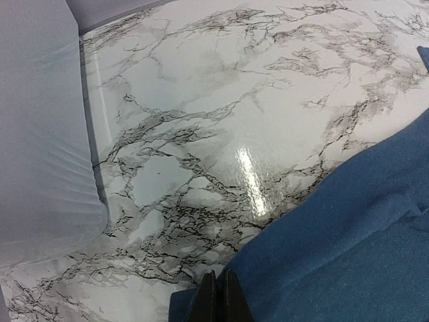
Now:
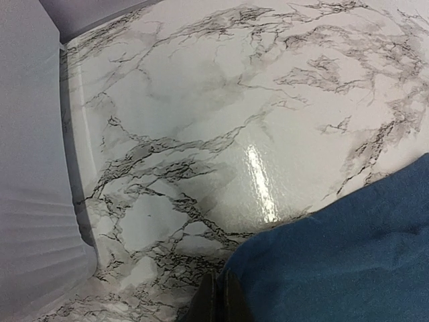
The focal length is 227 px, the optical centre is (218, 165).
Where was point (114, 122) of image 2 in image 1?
[129, 98]
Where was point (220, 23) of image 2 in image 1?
[219, 22]
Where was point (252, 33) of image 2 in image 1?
[246, 30]
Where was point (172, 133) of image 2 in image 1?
[180, 106]
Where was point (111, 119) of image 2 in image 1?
[126, 96]
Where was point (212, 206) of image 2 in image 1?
[213, 163]
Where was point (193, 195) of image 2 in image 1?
[197, 155]
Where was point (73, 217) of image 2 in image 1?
[91, 172]
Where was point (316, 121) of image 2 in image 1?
[299, 98]
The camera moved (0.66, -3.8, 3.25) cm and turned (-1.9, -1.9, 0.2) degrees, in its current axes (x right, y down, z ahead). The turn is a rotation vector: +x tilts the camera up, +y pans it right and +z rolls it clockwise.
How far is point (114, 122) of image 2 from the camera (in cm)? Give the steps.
Same point in image 1: (129, 98)
Lens distortion: too large to triangulate
Depth by eye ~ 18.7 cm
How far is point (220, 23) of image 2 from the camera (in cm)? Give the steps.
Same point in image 1: (219, 22)
Lens distortion: too large to triangulate
Depth by eye ~ 20.2 cm
